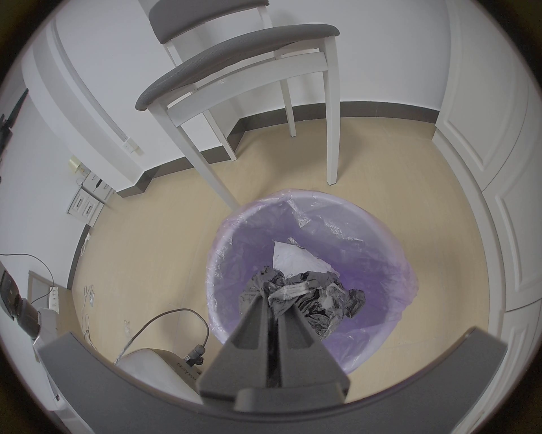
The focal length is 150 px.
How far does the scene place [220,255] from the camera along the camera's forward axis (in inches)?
7.45

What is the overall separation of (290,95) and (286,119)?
0.457 ft

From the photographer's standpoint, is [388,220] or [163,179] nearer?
[388,220]

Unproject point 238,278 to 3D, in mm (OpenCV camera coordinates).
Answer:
(-47, 88, 199)

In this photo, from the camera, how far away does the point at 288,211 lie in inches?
8.05

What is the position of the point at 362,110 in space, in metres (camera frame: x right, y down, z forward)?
(0.503, -0.582, 0.600)

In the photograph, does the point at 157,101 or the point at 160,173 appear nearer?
the point at 157,101

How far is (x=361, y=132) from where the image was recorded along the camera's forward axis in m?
0.57

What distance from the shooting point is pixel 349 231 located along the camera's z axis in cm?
16.9

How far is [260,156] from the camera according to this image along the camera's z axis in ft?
2.19

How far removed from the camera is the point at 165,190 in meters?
0.79

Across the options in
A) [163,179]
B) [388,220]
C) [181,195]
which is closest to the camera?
[388,220]

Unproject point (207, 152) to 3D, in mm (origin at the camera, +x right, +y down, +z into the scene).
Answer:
(-333, -338, 695)

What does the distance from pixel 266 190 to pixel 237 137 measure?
461mm

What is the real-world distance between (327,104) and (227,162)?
576 millimetres

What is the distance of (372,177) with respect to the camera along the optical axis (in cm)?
44.6

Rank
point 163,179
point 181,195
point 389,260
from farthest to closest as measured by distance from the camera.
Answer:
point 163,179 → point 181,195 → point 389,260

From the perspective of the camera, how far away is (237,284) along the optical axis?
194 mm

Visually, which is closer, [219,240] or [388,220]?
[219,240]

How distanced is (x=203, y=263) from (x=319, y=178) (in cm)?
51.2

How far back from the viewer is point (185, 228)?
1.885ft

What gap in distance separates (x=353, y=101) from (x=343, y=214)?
0.81 meters

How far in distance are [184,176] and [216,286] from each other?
2.784 ft
